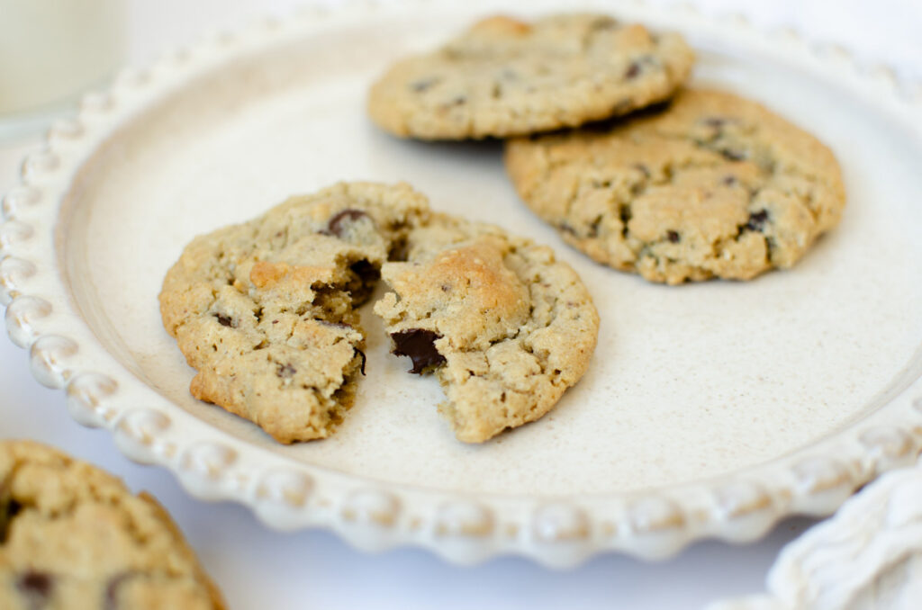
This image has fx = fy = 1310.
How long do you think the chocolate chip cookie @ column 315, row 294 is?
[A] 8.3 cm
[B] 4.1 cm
A

